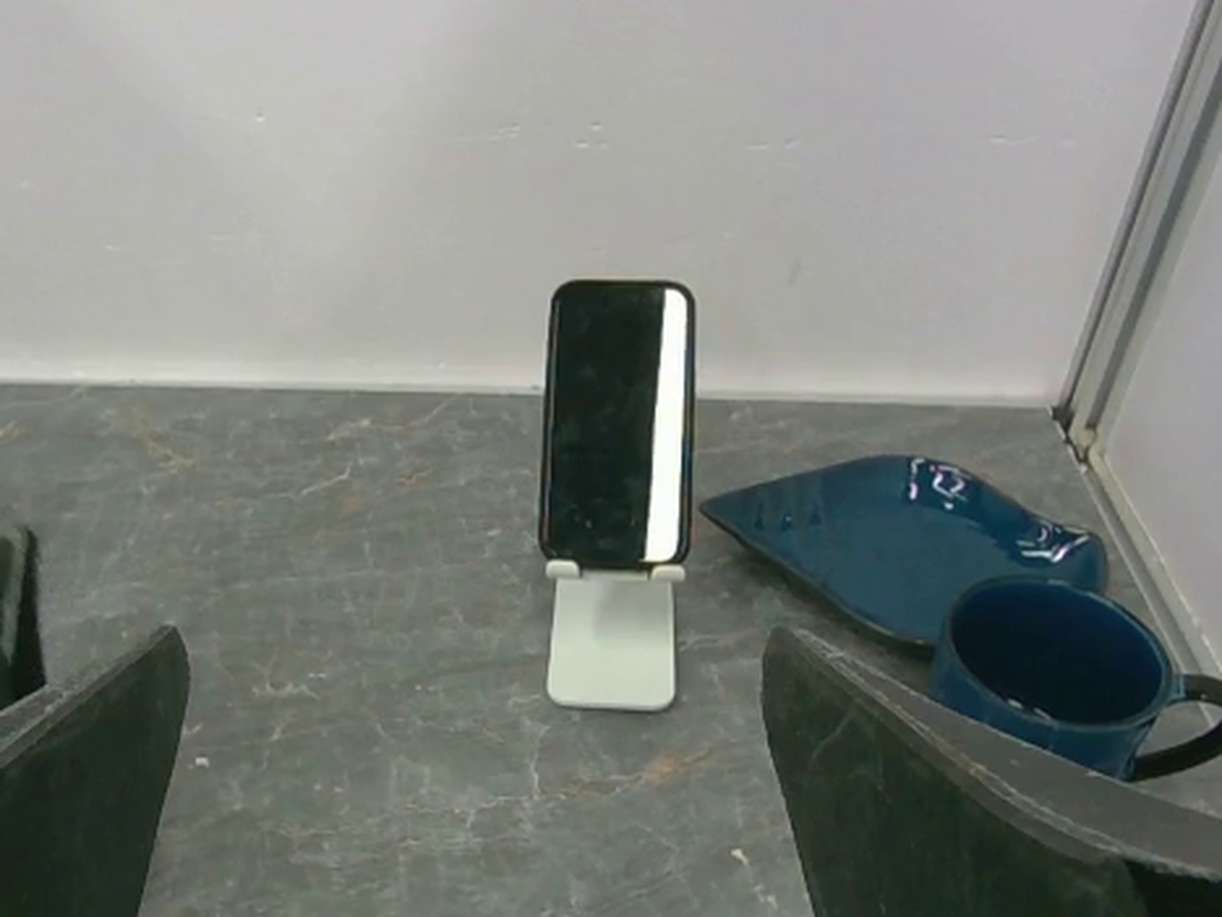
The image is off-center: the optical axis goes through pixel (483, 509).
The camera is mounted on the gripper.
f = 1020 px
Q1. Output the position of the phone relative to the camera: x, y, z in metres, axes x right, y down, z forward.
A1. [0.070, -0.087, 0.522]

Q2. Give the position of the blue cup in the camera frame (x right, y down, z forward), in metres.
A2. [0.263, 0.072, 0.476]

